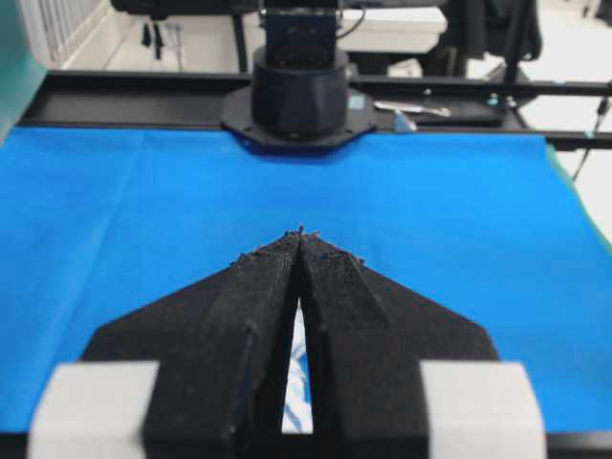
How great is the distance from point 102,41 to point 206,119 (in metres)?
1.93

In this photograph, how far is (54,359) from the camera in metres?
0.10

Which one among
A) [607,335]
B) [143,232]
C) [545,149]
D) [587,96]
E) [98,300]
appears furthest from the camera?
[587,96]

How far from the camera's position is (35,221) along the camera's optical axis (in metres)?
0.66

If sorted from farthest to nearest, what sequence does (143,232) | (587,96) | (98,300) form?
(587,96) > (143,232) > (98,300)

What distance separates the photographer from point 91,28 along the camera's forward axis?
247.1 centimetres

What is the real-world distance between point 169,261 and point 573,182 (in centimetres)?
70.2

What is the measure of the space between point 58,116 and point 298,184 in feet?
1.30

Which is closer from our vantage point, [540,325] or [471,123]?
[540,325]

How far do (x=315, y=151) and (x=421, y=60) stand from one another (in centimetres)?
109.3

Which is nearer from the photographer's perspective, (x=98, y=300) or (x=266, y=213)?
(x=98, y=300)

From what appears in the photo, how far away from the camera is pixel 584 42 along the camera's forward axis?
2.97 metres

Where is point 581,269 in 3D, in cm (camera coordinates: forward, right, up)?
(61.0, 28.8, -4.6)

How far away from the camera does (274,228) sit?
65.6 cm

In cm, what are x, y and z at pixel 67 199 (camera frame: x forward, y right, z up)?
(69.4, -26.0, 2.8)

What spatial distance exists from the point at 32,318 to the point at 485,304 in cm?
8.3

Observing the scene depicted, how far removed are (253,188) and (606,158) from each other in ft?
1.65

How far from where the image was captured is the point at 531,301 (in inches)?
4.21

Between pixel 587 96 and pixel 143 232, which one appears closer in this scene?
pixel 143 232

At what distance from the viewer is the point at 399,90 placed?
974 mm

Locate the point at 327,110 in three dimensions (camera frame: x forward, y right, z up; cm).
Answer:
(78.7, 4.2, 14.7)

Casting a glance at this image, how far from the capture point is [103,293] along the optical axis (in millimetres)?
116

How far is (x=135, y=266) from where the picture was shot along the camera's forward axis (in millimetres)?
133
